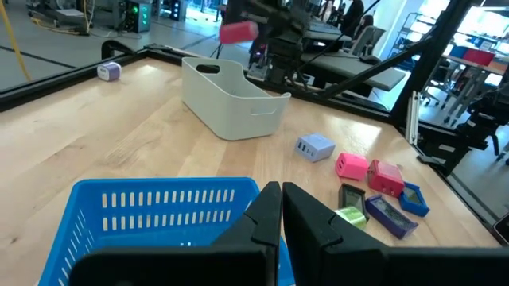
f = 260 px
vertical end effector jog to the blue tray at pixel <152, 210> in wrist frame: Down by 8.3 centimetres
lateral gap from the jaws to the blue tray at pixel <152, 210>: Left by 10.8 centimetres
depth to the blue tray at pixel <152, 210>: 23.9 centimetres
